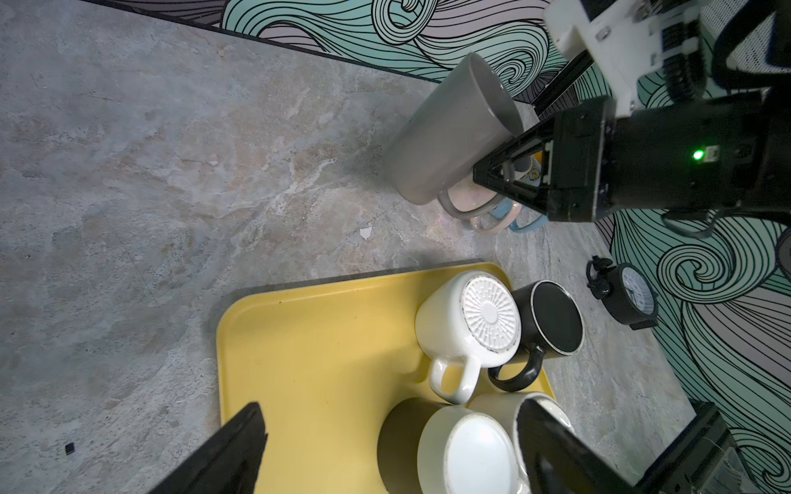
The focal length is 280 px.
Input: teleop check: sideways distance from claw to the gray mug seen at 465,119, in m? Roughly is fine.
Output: right: 0.06
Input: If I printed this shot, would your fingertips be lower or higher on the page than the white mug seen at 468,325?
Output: lower
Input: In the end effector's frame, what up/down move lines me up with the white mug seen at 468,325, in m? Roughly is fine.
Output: down: 0.09
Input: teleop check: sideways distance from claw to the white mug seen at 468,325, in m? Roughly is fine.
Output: right: 0.08
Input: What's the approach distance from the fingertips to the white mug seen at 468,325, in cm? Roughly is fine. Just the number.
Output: 14
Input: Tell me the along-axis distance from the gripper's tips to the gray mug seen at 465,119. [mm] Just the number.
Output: 183
